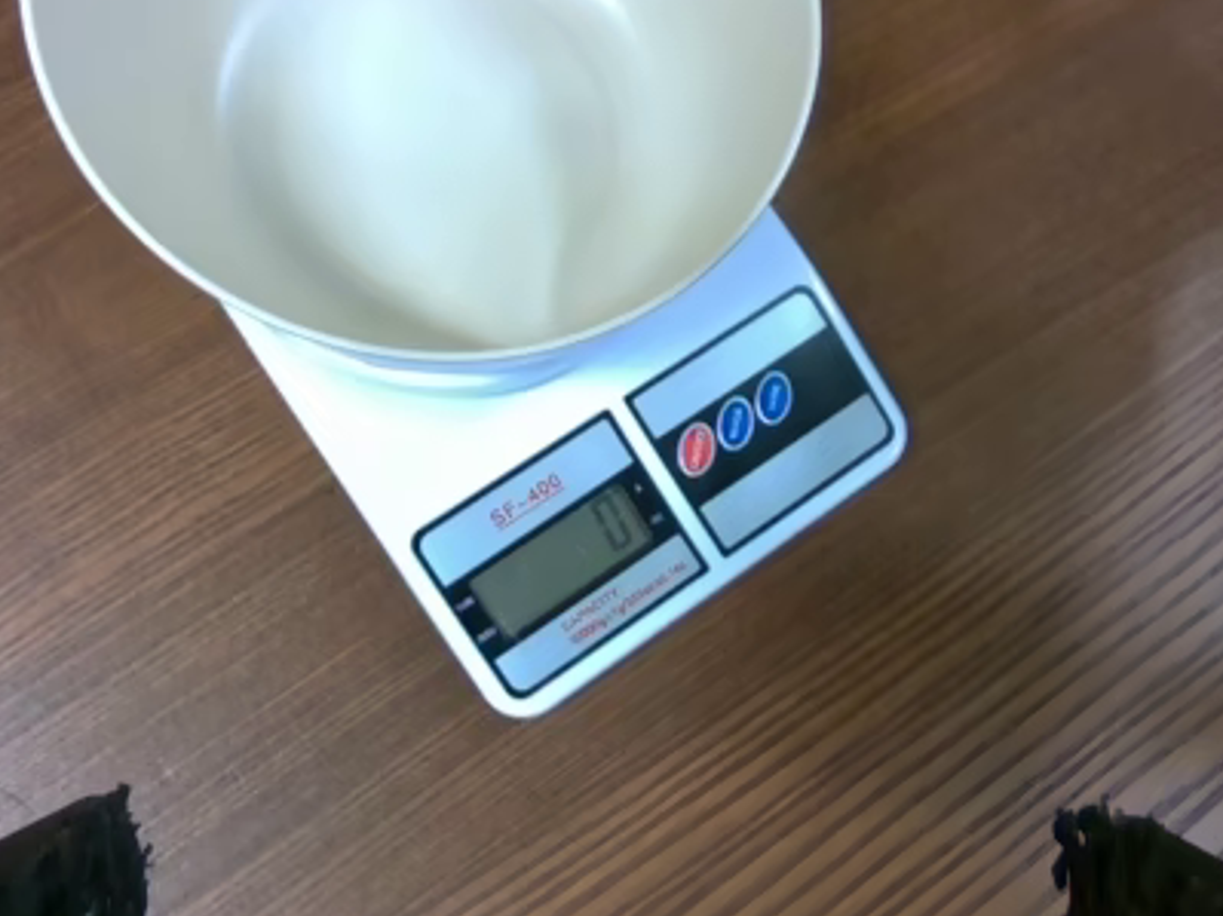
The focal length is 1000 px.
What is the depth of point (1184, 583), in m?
0.332
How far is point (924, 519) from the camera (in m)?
0.320
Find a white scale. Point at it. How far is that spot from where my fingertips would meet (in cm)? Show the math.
Where the fingertips would meet: pixel (617, 857), depth ~ 9.5 cm
White scale: pixel (574, 500), depth ~ 28.2 cm
Ahead = object depth - fingertip depth = 28.2 - 9.5 = 18.7 cm
Right of the fingertips ~ -1.4 cm
Down from the fingertips ~ -3.5 cm
Total distance = sqrt(ahead**2 + right**2 + down**2) = sqrt(18.7**2 + (-1.4)**2 + (-3.5)**2) = 19.1 cm
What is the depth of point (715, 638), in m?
0.305
